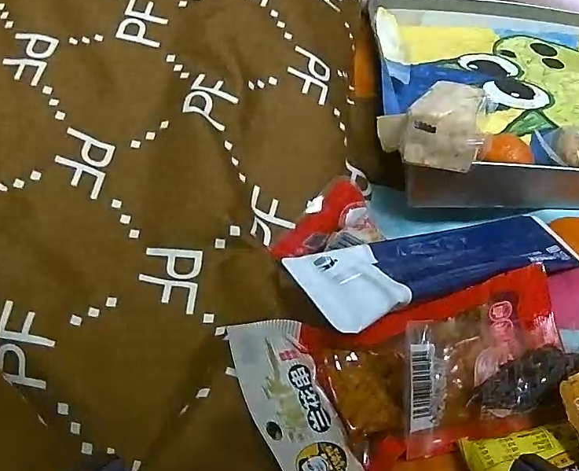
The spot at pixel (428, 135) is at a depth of 286 mm.
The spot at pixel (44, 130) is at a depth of 269 mm.
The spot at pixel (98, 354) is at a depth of 224 mm.
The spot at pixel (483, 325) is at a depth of 254 mm.
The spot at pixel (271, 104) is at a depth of 320 mm.
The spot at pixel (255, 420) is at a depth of 201 mm.
